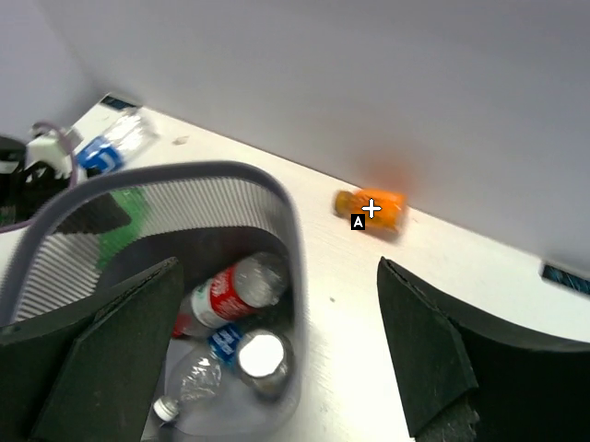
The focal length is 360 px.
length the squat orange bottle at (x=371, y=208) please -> 4.7 inches
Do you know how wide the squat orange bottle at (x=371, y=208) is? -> 2.6 inches
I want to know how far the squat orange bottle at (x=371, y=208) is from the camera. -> 22.8 inches
